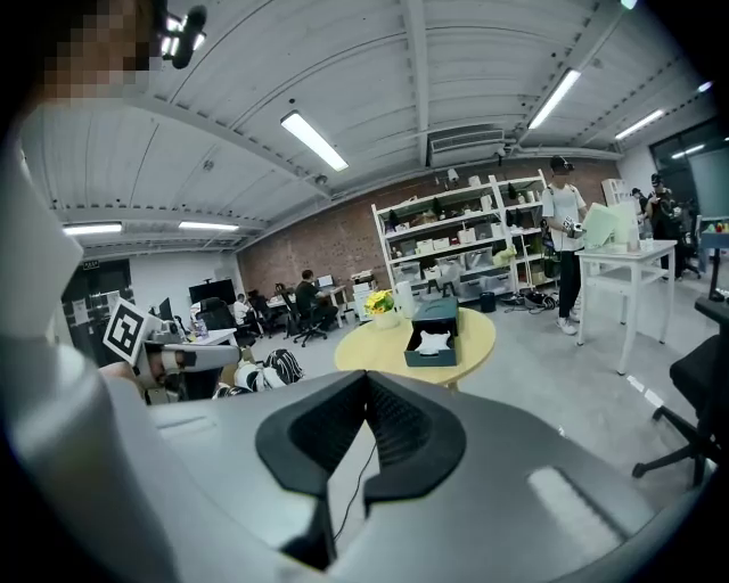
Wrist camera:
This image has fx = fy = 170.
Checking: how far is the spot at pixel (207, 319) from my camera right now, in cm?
262.6 cm.
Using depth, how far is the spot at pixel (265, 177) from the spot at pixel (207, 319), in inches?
112.9 in.
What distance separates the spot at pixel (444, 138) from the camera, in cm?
203.1 cm.
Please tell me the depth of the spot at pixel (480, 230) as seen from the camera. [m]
2.362 m.
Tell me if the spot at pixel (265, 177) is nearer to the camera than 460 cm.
Yes.
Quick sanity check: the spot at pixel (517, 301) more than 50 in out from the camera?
Yes.
